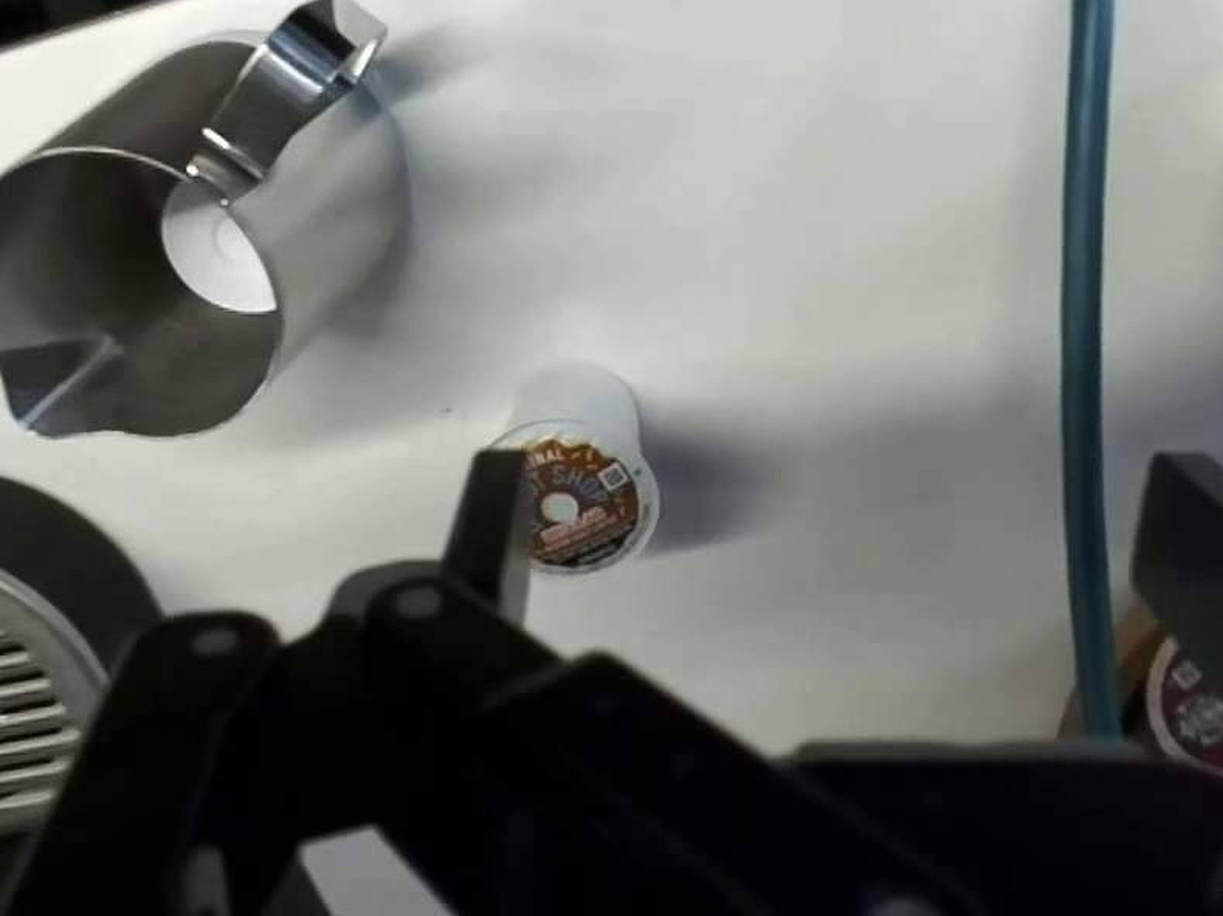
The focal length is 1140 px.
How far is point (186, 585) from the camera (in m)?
0.368
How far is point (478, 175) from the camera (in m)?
0.303
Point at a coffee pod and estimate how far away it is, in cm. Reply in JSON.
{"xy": [583, 506], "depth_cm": 29.3}
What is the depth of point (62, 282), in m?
0.248
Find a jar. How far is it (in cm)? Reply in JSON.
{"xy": [338, 197], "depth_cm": 25.8}
